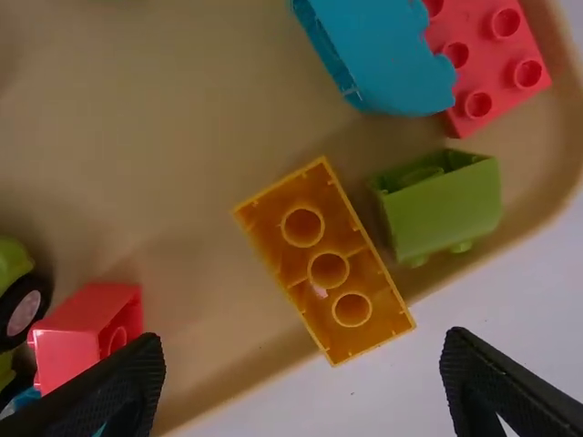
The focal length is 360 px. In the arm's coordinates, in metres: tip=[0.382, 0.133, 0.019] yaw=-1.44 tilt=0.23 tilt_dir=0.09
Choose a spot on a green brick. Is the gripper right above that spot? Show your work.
Green brick: at (442, 205)
Where the gripper would land: (300, 313)
Offset right in the picture ≈ 0.040 m
Offset up in the picture ≈ 0.037 m
Picture right, in the arm's axes = (cos(yaw), sin(yaw)) = (cos(-1.44), sin(-1.44)) = (0.130, -0.991)
Picture up, in the arm's axes = (-sin(yaw), cos(yaw)) = (0.991, 0.130)
Move = offset right × picture right + offset up × picture up = 0.040 × (0.130, -0.991) + 0.037 × (0.991, 0.130) = (0.042, -0.035) m
Goal = tip + move = (0.382, 0.133) + (0.042, -0.035) = (0.424, 0.098) m
Distance to move = √(0.042² + (-0.035)²) = 0.055 m
Lined up (within 0.02 m)? 0.055 ≥ 0.02, so no
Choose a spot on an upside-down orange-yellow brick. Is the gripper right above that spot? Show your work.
Upside-down orange-yellow brick: at (325, 264)
Where the gripper would land: (300, 313)
Offset right in the picture ≈ 0.009 m
Offset up in the picture ≈ 0.016 m
Picture right, in the arm's axes = (cos(yaw), sin(yaw)) = (cos(-1.44), sin(-1.44)) = (0.130, -0.991)
Picture up, in the arm's axes = (-sin(yaw), cos(yaw)) = (0.991, 0.130)
Move = offset right × picture right + offset up × picture up = 0.009 × (0.130, -0.991) + 0.016 × (0.991, 0.130) = (0.017, -0.007) m
Goal = tip + move = (0.382, 0.133) + (0.017, -0.007) = (0.399, 0.126) m
Distance to move = √(0.017² + (-0.007)²) = 0.018 m
Lined up (within 0.02 m)? 0.018 < 0.02, so yes
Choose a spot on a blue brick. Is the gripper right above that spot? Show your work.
Blue brick: at (383, 55)
Where the gripper would land: (300, 313)
Offset right in the picture ≈ 0.021 m
Offset up in the picture ≈ 0.076 m
Picture right, in the arm's axes = (cos(yaw), sin(yaw)) = (cos(-1.44), sin(-1.44)) = (0.130, -0.991)
Picture up, in the arm's axes = (-sin(yaw), cos(yaw)) = (0.991, 0.130)
Move = offset right × picture right + offset up × picture up = 0.021 × (0.130, -0.991) + 0.076 × (0.991, 0.130) = (0.078, -0.011) m
Goal = tip + move = (0.382, 0.133) + (0.078, -0.011) = (0.460, 0.122) m
Distance to move = √(0.078² + (-0.011)²) = 0.079 m
Lined up (within 0.02 m)? 0.079 ≥ 0.02, so no
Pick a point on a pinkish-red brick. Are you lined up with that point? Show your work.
Pinkish-red brick: at (89, 329)
Where the gripper would land: (300, 313)
Offset right in the picture ≈ -0.065 m
Offset up in the picture ≈ -0.002 m
Picture right, in the arm's axes = (cos(yaw), sin(yaw)) = (cos(-1.44), sin(-1.44)) = (0.130, -0.991)
Picture up, in the arm's axes = (-sin(yaw), cos(yaw)) = (0.991, 0.130)
Move = offset right × picture right + offset up × picture up = -0.065 × (0.130, -0.991) + (-0.002) × (0.991, 0.130) = (-0.010, 0.064) m
Goal = tip + move = (0.382, 0.133) + (-0.010, 0.064) = (0.372, 0.197) m
Distance to move = √((-0.010)² + 0.064²) = 0.065 m
Lined up (within 0.02 m)? 0.065 ≥ 0.02, so no
